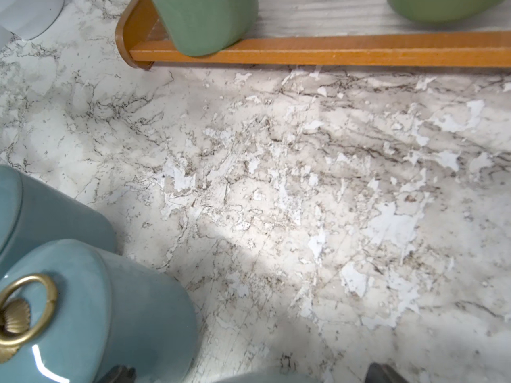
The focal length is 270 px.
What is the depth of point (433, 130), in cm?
16.0
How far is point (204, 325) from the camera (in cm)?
16.7
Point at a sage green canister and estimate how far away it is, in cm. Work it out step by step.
Position in the image: (207, 17)
Opposite edges: (162, 22), (254, 22)
Apparent size = 254 - 162 = 92 px
Real size ~ 6.9 cm
Depth = focal length * real size / apparent size = 270 * 6.9 / 92 = 20.2 cm
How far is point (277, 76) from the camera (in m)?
0.215
